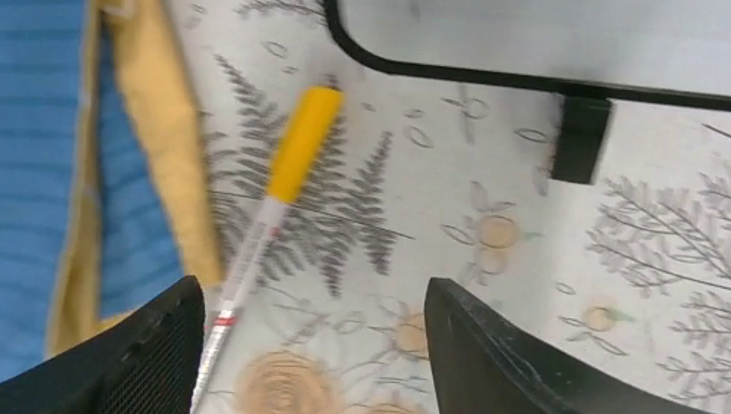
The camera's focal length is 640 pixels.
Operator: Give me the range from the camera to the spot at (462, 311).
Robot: about 0.119 m
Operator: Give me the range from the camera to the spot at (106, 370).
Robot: about 0.086 m
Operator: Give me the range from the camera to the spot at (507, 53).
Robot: about 0.182 m
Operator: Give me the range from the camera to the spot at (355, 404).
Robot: about 0.229 m
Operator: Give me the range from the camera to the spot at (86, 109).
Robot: about 0.210 m
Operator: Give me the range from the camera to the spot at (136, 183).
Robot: about 0.223 m
